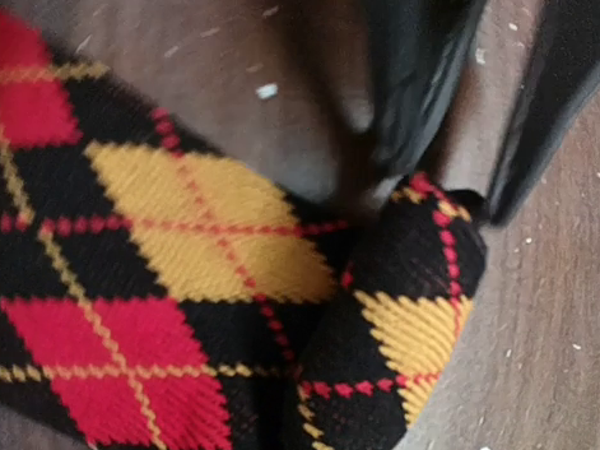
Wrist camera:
The distance between the lens and the spot at [87, 300] is 80 millimeters.
Looking at the spot at [529, 228] and the spot at [40, 37], what sits nearer the lens is the spot at [40, 37].
The image puts the spot at [251, 218] at a depth of 92 millimeters.
The distance between the lens and the spot at [550, 152] is 69 millimeters.
The camera depth at the spot at [421, 241] is 71 millimeters.
Measured from the camera, the spot at [494, 83] is 120 millimeters away.
The distance from the spot at [87, 300] to the spot at [40, 37] is 63 millimeters.
